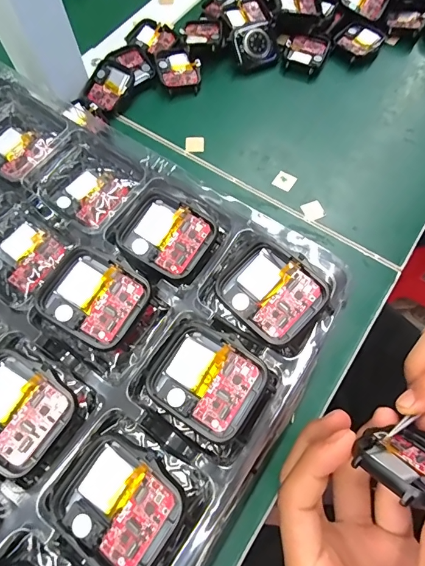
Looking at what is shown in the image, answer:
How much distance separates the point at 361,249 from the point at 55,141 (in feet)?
0.704

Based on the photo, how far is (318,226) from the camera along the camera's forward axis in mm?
290

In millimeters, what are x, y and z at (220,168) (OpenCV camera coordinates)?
(7, -93, 314)

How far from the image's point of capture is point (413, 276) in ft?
2.993

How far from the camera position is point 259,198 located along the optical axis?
0.988ft

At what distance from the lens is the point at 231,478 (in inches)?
5.94

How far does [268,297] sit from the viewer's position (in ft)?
0.555

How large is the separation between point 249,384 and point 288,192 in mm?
191

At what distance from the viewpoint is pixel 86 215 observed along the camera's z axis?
20.9 cm

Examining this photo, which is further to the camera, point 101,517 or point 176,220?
point 176,220

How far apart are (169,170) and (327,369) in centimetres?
15.8

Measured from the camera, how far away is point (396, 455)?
7.01 inches

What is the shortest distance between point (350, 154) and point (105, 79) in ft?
0.721

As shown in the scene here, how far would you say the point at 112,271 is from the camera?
0.574 ft

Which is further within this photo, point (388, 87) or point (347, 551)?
point (388, 87)

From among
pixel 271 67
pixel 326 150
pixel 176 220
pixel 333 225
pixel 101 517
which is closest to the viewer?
pixel 101 517

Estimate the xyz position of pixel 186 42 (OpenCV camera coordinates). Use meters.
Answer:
(-0.024, -0.214, 0.345)

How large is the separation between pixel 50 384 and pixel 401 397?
0.166m

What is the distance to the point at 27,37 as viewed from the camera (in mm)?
272

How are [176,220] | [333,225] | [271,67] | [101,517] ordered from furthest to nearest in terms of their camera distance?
[271,67] > [333,225] > [176,220] > [101,517]

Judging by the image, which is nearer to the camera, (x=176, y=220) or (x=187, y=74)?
(x=176, y=220)

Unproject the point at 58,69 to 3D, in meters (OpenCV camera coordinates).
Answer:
(-0.118, -0.164, 0.297)

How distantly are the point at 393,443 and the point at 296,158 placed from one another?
0.729 feet
